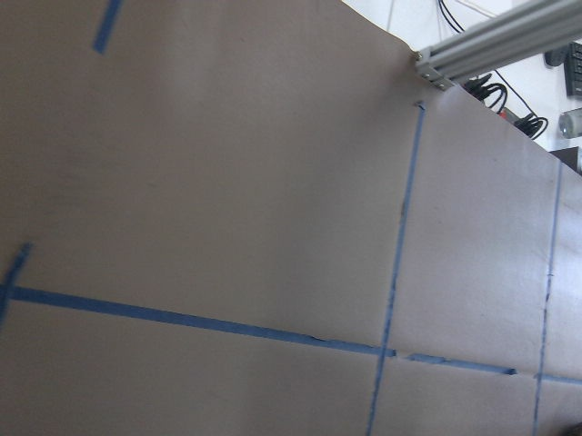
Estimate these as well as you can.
how about point (72, 391), is it farther than 510 millimetres from the camera
Return a boolean. False
Where in the image can you see a rail? Don't guess: give "NOT_FOUND" if it isn't shown. (499, 41)
What distance is point (48, 361) from the camera at (millimeters)? Roughly is fine. 321 millimetres
